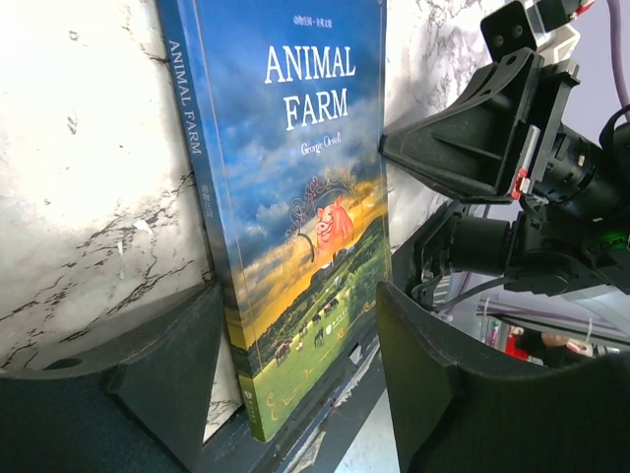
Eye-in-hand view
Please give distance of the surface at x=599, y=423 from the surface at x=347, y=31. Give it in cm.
19.3cm.
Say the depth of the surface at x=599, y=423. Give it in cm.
3.6cm.
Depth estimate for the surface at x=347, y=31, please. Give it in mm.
187mm.
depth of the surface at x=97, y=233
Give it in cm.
11.1cm.
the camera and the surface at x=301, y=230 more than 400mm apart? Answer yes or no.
No.
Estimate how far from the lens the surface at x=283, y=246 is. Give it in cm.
17.1cm.
